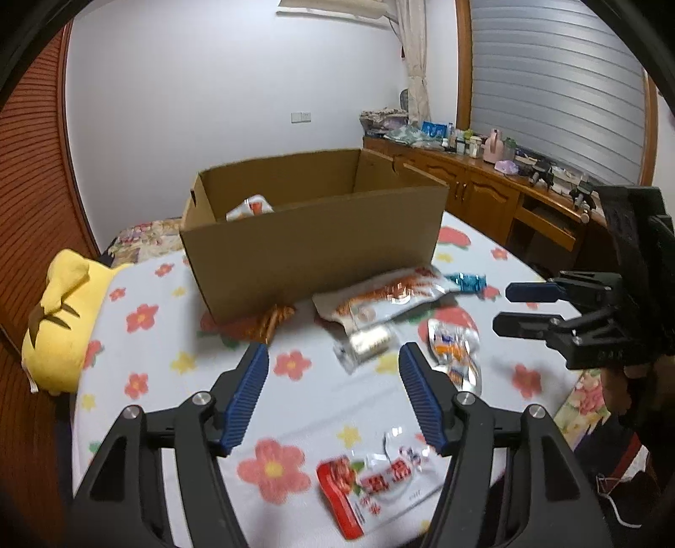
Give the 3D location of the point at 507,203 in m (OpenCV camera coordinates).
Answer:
(0.913, -0.406, 1.114)

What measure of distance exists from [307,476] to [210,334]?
183mm

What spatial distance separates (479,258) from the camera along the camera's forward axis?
1.258 ft

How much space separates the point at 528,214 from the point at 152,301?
4.843ft

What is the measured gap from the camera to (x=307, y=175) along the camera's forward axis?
1.455ft

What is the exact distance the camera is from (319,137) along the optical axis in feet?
6.52

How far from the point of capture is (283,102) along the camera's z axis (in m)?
1.68

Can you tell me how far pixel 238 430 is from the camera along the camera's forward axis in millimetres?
71

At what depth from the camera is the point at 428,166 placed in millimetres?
1571

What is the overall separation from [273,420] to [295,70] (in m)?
2.25

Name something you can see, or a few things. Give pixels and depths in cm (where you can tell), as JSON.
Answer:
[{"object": "orange wrapper", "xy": [272, 323], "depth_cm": 25.8}, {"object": "yellow plush toy", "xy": [63, 321]}, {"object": "cardboard box", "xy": [312, 240], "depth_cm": 25.5}, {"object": "red-and-white pack", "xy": [376, 476], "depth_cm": 14.3}, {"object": "snack pack", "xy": [253, 208]}, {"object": "wooden cabinet", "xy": [485, 190], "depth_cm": 122.1}]

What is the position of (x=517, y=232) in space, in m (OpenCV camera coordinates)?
(1.040, -0.271, 1.203)

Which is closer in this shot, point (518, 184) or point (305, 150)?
point (518, 184)

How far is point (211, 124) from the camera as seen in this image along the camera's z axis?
1.53m

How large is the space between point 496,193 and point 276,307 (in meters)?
1.39

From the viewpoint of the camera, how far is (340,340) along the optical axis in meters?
0.26

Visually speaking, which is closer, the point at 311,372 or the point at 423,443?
the point at 423,443

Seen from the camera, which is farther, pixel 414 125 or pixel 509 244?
pixel 414 125
